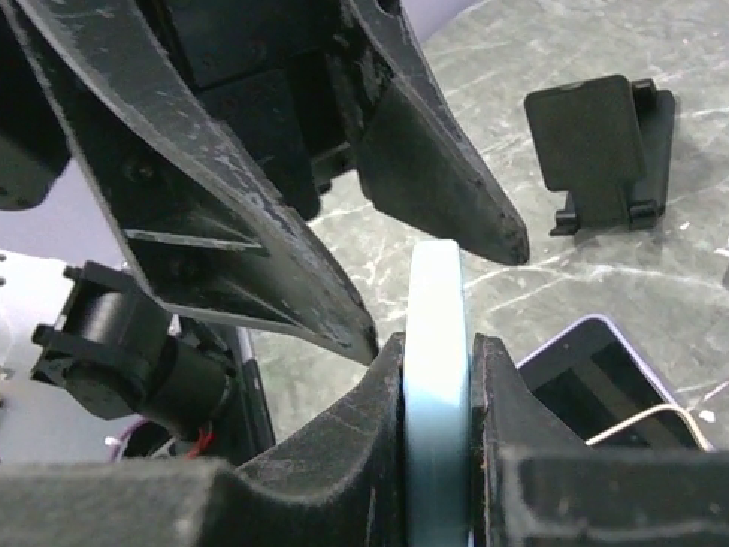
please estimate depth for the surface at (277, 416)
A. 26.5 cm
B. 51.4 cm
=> B. 51.4 cm
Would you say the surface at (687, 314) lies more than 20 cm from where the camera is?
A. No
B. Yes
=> B. Yes
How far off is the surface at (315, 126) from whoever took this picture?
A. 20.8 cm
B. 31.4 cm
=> A. 20.8 cm
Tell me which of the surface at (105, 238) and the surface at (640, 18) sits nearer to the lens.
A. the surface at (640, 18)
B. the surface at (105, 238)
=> A. the surface at (640, 18)
